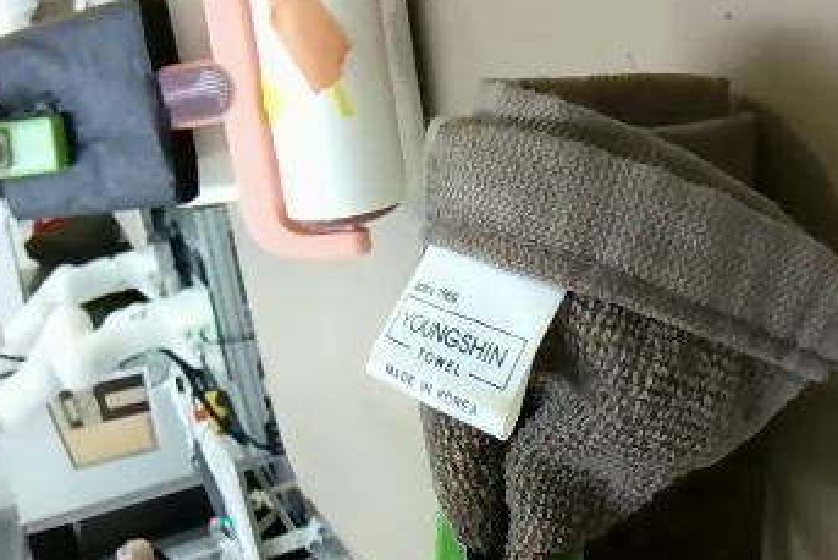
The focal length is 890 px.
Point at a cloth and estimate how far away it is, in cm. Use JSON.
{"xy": [590, 184], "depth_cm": 11.5}
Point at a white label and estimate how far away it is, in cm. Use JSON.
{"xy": [460, 338], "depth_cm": 12.1}
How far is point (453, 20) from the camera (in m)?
0.298
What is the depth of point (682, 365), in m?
0.116
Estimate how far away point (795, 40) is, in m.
0.166
